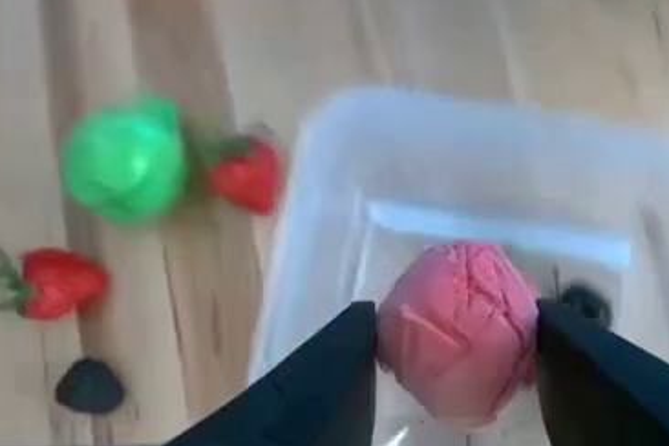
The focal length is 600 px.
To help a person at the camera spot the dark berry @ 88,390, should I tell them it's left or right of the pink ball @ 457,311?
Left.
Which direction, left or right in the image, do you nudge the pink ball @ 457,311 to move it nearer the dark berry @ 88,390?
Left.
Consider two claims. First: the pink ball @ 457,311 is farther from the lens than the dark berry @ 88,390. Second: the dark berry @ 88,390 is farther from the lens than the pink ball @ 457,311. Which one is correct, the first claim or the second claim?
The second claim.
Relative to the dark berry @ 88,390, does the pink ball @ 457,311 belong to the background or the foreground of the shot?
The foreground.
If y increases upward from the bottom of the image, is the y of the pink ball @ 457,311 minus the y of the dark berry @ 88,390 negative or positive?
Positive.
